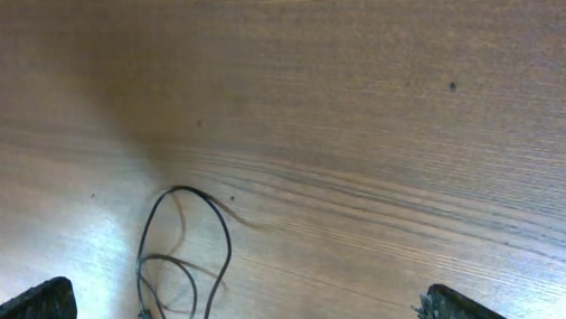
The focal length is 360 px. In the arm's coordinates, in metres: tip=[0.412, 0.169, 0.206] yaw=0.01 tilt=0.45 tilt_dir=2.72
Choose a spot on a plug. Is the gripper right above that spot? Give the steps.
Plug: pixel (144, 317)
Where the gripper would land: (363, 150)
Gap right in the picture ≈ -0.235 m
Gap up in the picture ≈ -0.221 m
Picture right, in the arm's axes = (cos(yaw), sin(yaw)) = (cos(0.01), sin(0.01)) = (1.000, 0.010)
Picture up, in the arm's axes = (-sin(yaw), cos(yaw)) = (-0.010, 1.000)
Move = gap right × picture right + gap up × picture up = -0.235 × (1.000, 0.010) + (-0.221) × (-0.010, 1.000) = (-0.233, -0.223) m
New position = tip + move = (0.412, 0.169) + (-0.233, -0.223) = (0.179, -0.054) m
Length of the move = √((-0.233)² + (-0.223)²) = 0.323 m
Lined up (within 0.02 m)? 0.323 ≥ 0.02, so no
